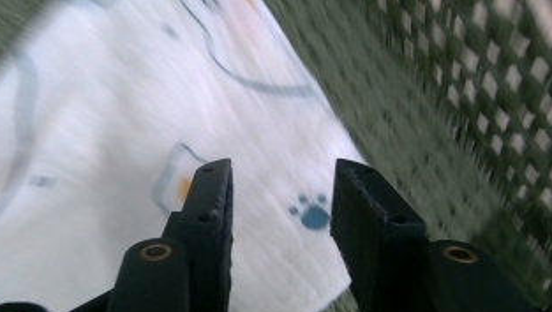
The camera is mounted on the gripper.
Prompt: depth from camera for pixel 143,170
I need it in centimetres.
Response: 15.5 cm.

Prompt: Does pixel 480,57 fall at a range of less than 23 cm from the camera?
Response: Yes.

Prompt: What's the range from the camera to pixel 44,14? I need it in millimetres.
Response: 149 mm.

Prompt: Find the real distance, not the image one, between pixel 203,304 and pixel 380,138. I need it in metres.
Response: 0.128 m.

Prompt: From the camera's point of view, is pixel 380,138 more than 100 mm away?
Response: Yes.

